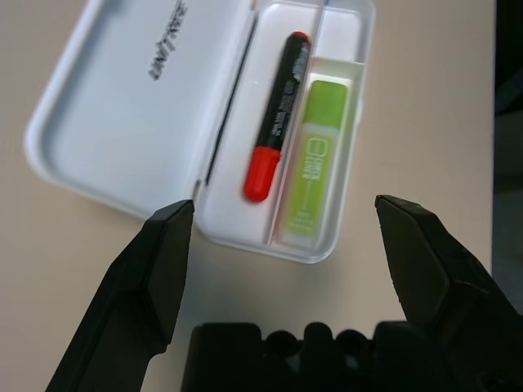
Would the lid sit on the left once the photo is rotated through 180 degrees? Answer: no
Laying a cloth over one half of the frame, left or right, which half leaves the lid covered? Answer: left
